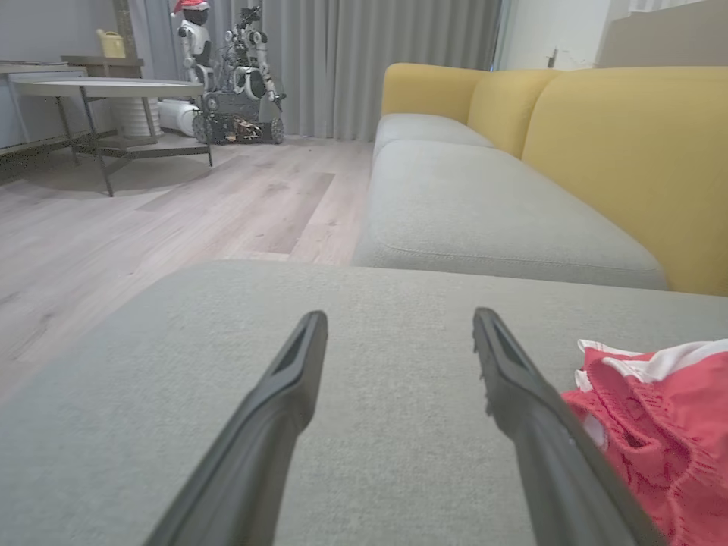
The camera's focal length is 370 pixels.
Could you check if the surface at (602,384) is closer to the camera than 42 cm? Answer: Yes
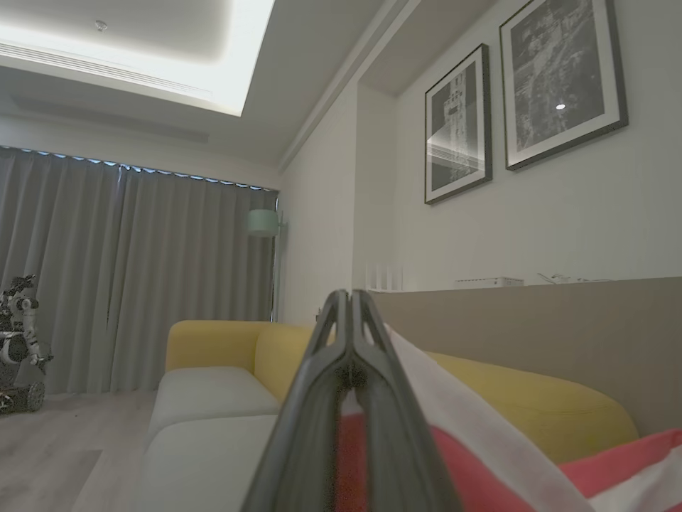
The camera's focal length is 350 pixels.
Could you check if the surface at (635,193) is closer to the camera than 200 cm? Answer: Yes
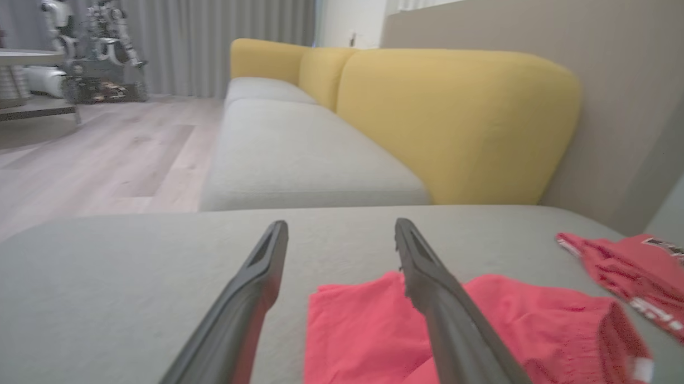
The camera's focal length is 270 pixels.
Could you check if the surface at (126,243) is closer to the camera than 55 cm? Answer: Yes
